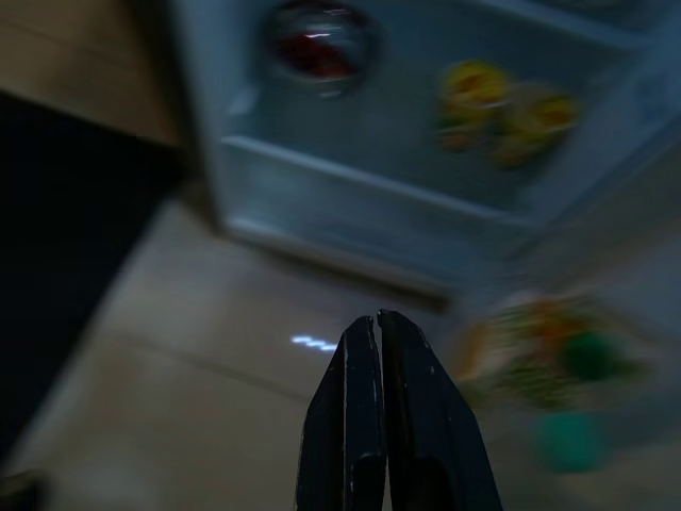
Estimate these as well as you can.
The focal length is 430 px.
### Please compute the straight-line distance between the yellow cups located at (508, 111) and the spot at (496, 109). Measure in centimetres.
Close to 1.6 centimetres.

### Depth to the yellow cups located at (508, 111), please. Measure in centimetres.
About 53.3 centimetres from the camera.

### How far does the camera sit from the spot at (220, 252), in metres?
The spot at (220, 252) sits about 0.811 metres away.

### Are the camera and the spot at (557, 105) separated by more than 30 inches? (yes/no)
No.

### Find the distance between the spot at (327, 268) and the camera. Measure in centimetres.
82.7 centimetres from the camera.

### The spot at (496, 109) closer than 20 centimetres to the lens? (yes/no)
No.

